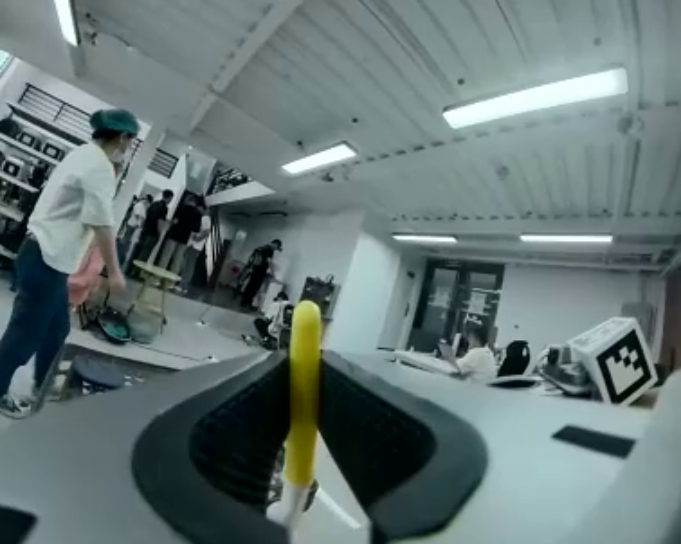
How distant is the spot at (263,13) from the spot at (361,262)? (Unit: meters) approximately 4.14 m
dist the spot at (245,103) to the spot at (399,80)? (Unit: meters) approximately 1.79 m
Which is further off, the spot at (251,157) or the spot at (361,262)? the spot at (361,262)
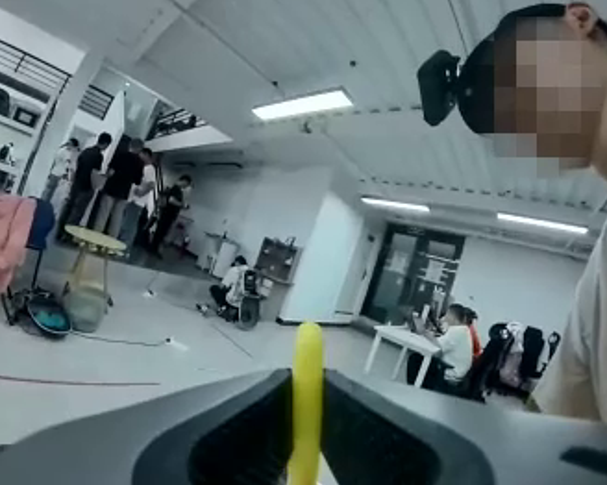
How distant is the spot at (282,297) from the spot at (239,50)? (Unit: meters) approximately 3.57 m
dist the spot at (346,47) to the spot at (123,282)? (Unit: meters) approximately 3.75 m
Which is further off, the spot at (119,169) or the spot at (239,50)? the spot at (119,169)
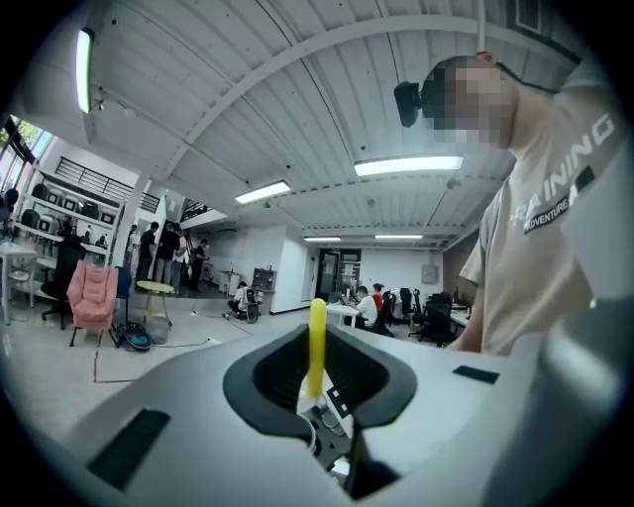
How distant is the spot at (237,300) from the spot at (373,229)? (Unit: meters) approximately 4.02 m
dist the spot at (211,138) to the spot at (291,185)? (Unit: meters) approximately 1.54 m
Which is further off, the spot at (291,185) or the spot at (258,218)? the spot at (258,218)
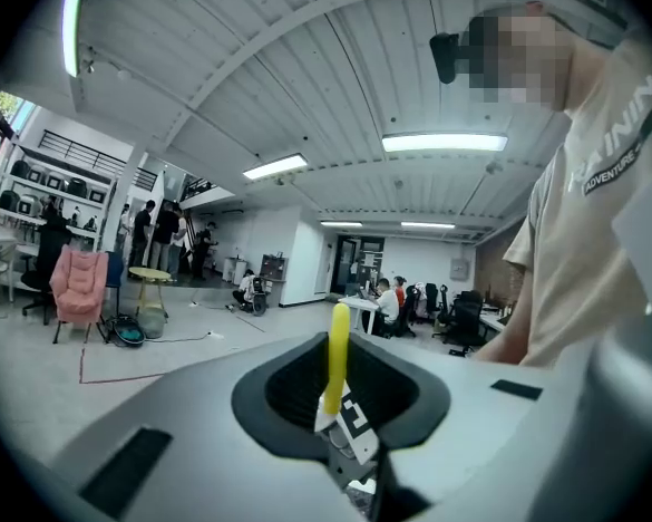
How distant is the spot at (435,173) from the spot at (389,205)? (Unit: meters) approximately 1.66 m
dist the spot at (300,145) to the spot at (252,152)? (Unit: meters) approximately 0.83 m
Which is further off, the spot at (435,173) or the spot at (356,116)? the spot at (435,173)
